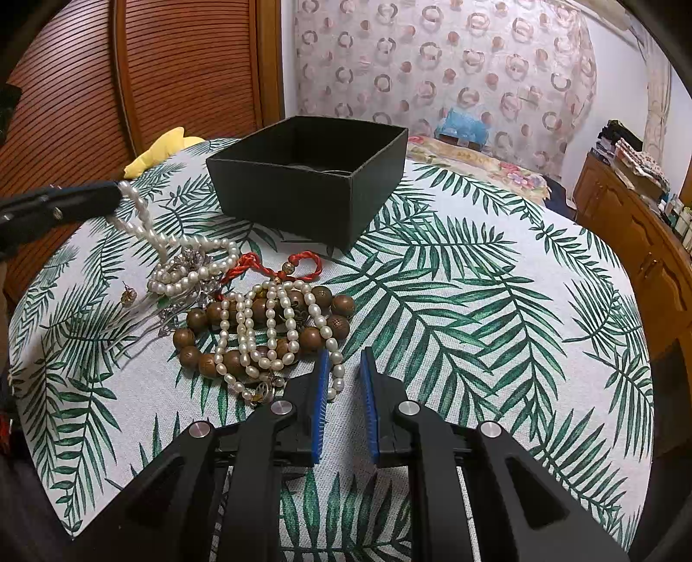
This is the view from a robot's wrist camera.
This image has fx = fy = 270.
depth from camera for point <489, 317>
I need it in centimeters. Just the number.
14.6

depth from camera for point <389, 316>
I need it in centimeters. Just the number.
14.9

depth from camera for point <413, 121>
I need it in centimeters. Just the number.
167.9

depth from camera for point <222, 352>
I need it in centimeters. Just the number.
12.3

